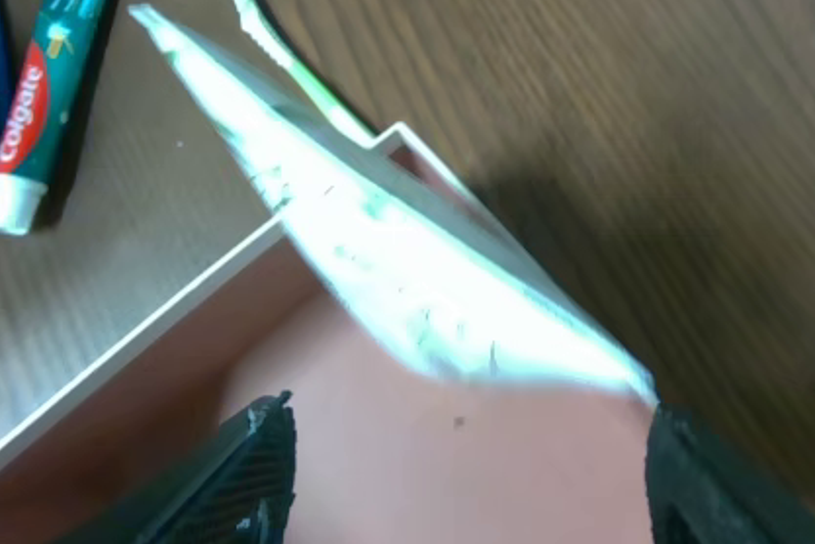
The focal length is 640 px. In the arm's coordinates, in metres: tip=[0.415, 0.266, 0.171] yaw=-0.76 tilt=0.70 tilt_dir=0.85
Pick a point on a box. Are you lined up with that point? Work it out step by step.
Box: pixel (462, 478)
Going straight down, the gripper lands at: (479, 416)
Offset right in the picture ≈ -0.007 m
Offset up in the picture ≈ -0.025 m
Picture right, in the arm's axes = (cos(yaw), sin(yaw)) = (cos(-0.76), sin(-0.76)) = (0.725, -0.689)
Picture up, in the arm's axes = (-sin(yaw), cos(yaw)) = (0.689, 0.725)
Move = offset right · picture right + offset up · picture up = -0.007 · (0.725, -0.689) + (-0.025) · (0.689, 0.725) = (-0.022, -0.013) m
Goal = tip + move = (0.415, 0.266) + (-0.022, -0.013) = (0.393, 0.253) m
Length of the move = √((-0.022)² + (-0.013)²) = 0.026 m
Lined up (within 0.02 m)? 0.026 ≥ 0.02, so no
